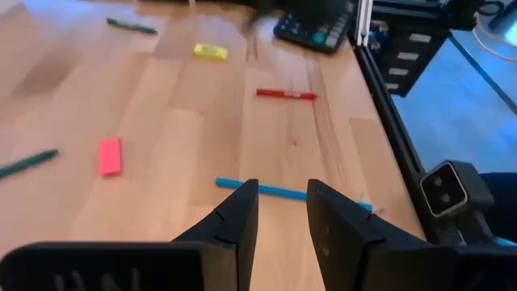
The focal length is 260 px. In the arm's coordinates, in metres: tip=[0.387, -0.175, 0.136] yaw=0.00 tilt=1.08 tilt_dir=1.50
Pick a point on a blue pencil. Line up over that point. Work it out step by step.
Blue pencil: at (227, 183)
Going straight down, the gripper lands at: (250, 283)
Error right in the image ≈ -0.027 m
Error up in the image ≈ 0.091 m
Image right, in the arm's axes = (cos(yaw), sin(yaw)) = (cos(0.00), sin(0.00)) = (1.000, 0.000)
Image up, in the arm's axes = (-sin(yaw), cos(yaw)) = (0.000, 1.000)
Move = error right × image right + error up × image up = -0.027 × (1.000, 0.000) + 0.091 × (0.000, 1.000) = (-0.027, 0.091) m
Goal = tip + move = (0.387, -0.175) + (-0.027, 0.091) = (0.360, -0.084) m
Length of the move = √((-0.027)² + 0.091²) = 0.095 m
Already lined up (within 0.02 m)? 0.095 ≥ 0.02, so no
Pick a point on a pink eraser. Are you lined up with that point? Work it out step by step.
Pink eraser: at (110, 158)
Going straight down, the gripper lands at: (250, 283)
Error right in the image ≈ -0.149 m
Error up in the image ≈ 0.110 m
Image right, in the arm's axes = (cos(yaw), sin(yaw)) = (cos(0.00), sin(0.00)) = (1.000, 0.000)
Image up, in the arm's axes = (-sin(yaw), cos(yaw)) = (0.000, 1.000)
Move = error right × image right + error up × image up = -0.149 × (1.000, 0.000) + 0.110 × (0.000, 1.000) = (-0.149, 0.110) m
Goal = tip + move = (0.387, -0.175) + (-0.149, 0.110) = (0.238, -0.065) m
Length of the move = √((-0.149)² + 0.110²) = 0.185 m
Lined up (within 0.02 m)? 0.185 ≥ 0.02, so no
